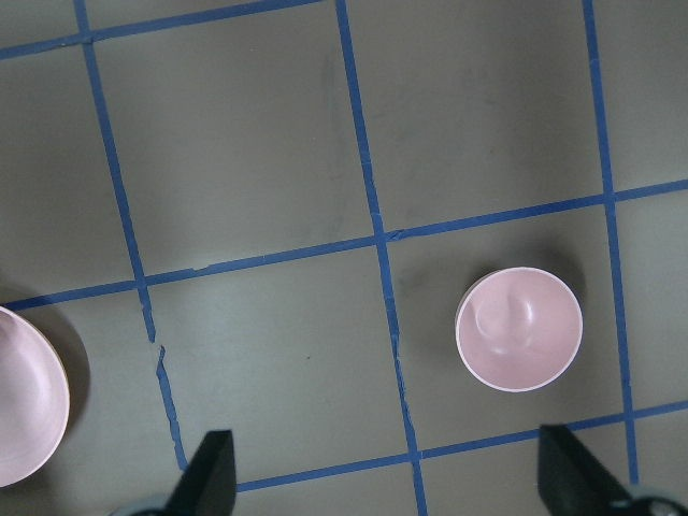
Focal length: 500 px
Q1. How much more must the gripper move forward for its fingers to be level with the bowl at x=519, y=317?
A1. 36 cm

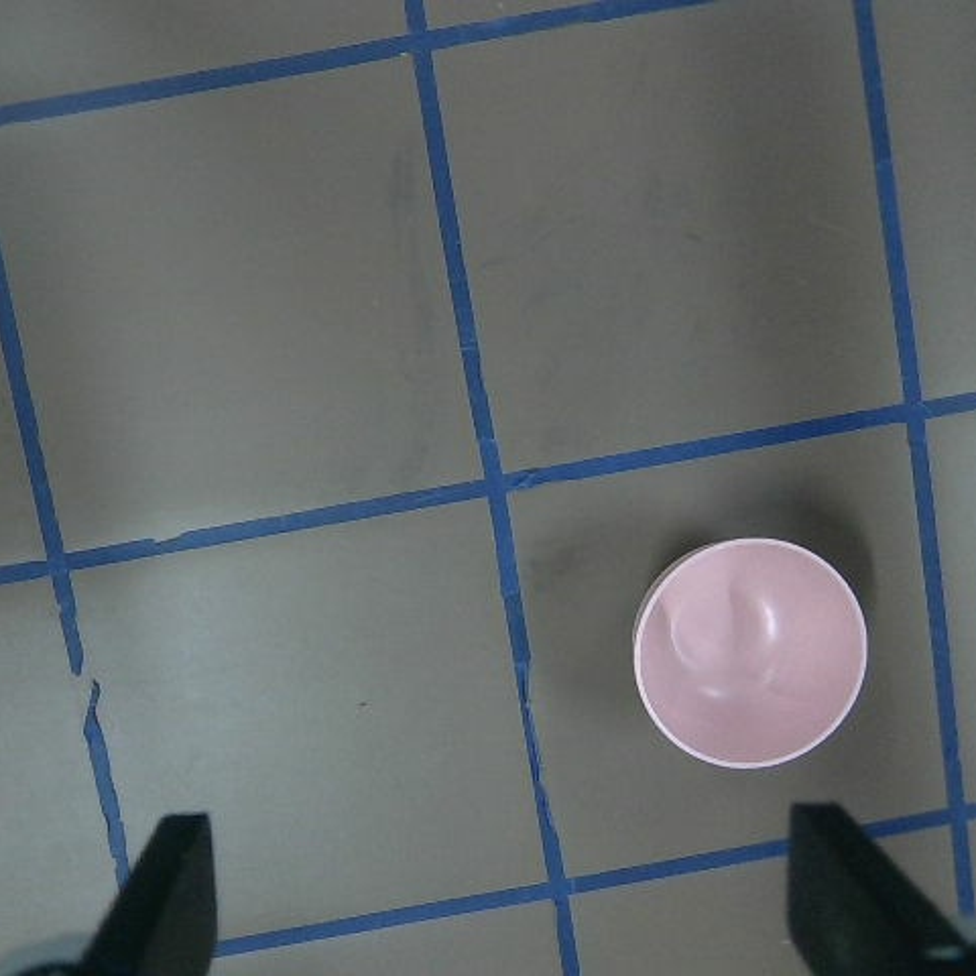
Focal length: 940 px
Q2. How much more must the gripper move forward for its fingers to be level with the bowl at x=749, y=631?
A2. 37 cm

